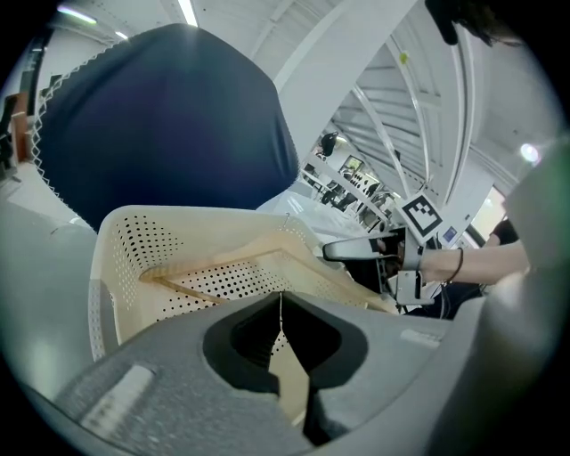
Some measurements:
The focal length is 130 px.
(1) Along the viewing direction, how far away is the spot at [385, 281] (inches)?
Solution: 7.0 inches.
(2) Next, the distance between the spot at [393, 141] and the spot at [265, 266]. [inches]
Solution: 81.9 inches.
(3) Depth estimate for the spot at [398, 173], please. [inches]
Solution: 37.3 inches.
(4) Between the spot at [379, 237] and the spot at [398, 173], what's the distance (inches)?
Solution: 50.6 inches.
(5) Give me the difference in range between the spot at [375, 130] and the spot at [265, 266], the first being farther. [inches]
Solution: 12.3 inches.
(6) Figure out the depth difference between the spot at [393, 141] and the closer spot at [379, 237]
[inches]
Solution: 42.5 inches.
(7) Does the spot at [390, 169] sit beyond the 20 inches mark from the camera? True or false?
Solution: True.
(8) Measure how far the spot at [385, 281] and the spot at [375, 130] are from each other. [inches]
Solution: 37.1 inches.
